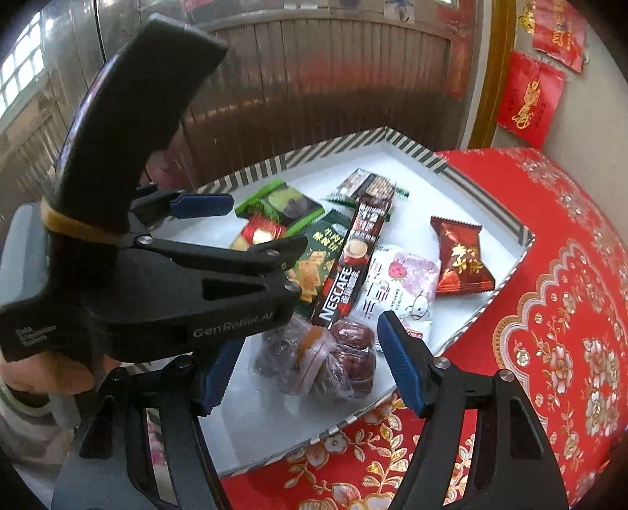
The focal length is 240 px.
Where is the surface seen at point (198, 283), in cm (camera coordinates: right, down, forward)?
(-3.7, 0.9, 7.3)

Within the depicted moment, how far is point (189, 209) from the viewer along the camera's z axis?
0.155 meters

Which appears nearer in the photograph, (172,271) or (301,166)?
(172,271)

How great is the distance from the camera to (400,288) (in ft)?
0.505

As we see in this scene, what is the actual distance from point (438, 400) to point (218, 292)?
0.082 metres

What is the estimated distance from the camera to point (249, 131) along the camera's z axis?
15.68 inches

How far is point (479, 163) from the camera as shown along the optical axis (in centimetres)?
28.9

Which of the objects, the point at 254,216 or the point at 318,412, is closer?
the point at 318,412

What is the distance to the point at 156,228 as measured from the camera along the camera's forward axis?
0.208m

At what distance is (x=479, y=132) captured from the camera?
511mm

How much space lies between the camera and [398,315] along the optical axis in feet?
0.476

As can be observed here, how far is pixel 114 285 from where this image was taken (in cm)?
5.3

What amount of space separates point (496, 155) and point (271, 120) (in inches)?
16.72

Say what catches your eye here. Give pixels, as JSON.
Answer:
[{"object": "red cloth", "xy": [550, 314]}]

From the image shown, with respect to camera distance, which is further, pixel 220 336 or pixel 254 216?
pixel 254 216

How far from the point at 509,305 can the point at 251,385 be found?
8.50 inches

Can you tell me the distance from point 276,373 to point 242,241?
97 millimetres

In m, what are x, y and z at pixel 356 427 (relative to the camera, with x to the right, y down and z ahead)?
(0.028, 0.105, 0.119)
